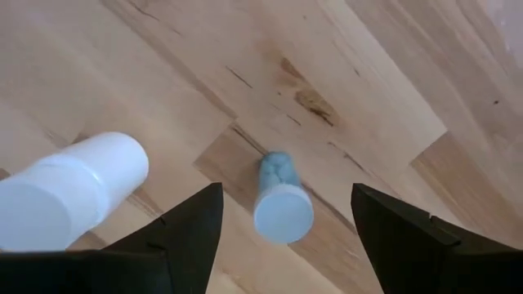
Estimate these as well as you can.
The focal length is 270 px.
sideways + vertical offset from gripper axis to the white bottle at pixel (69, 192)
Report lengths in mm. left 90 mm / up 1 mm
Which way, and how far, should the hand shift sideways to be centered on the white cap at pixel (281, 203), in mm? left 3 mm
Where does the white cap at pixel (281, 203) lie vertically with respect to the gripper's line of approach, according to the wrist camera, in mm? down 7 mm
